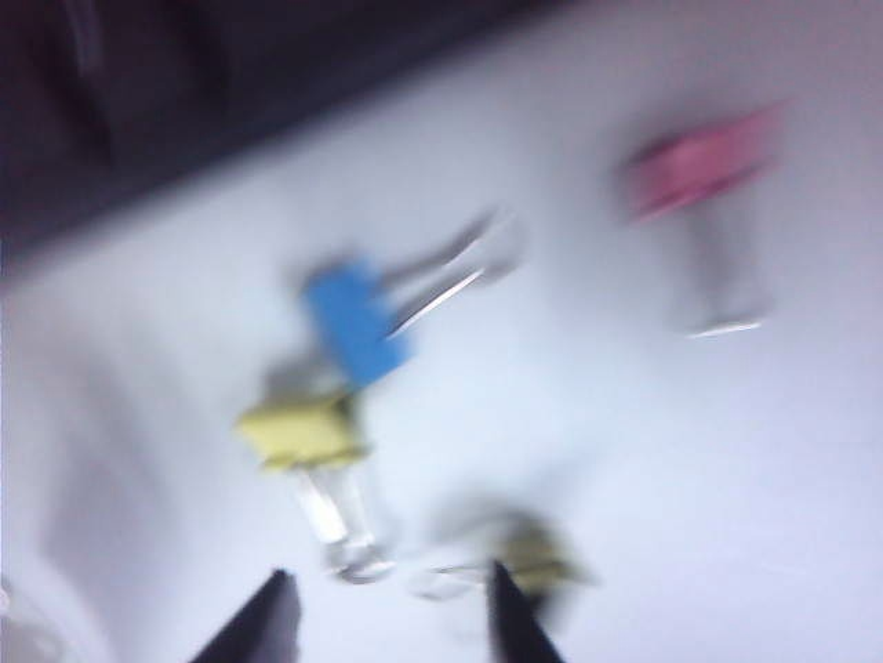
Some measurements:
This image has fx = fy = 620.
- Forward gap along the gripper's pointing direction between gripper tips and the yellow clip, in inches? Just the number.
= 1.3
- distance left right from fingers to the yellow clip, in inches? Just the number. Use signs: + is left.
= 0.8
